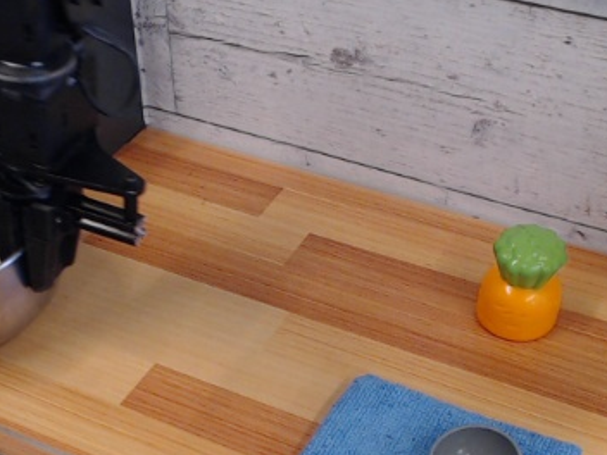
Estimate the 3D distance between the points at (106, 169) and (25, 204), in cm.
4.4
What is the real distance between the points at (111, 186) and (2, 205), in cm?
5.3
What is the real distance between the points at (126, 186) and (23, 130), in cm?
4.6
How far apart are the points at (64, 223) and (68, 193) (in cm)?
1.3
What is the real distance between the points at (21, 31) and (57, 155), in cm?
5.8
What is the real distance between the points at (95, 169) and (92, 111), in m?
0.032
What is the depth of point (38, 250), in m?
0.460
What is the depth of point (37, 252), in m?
0.461
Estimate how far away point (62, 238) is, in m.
0.455
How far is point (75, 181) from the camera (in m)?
0.433
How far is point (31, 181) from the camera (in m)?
0.458
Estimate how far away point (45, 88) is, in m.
0.403
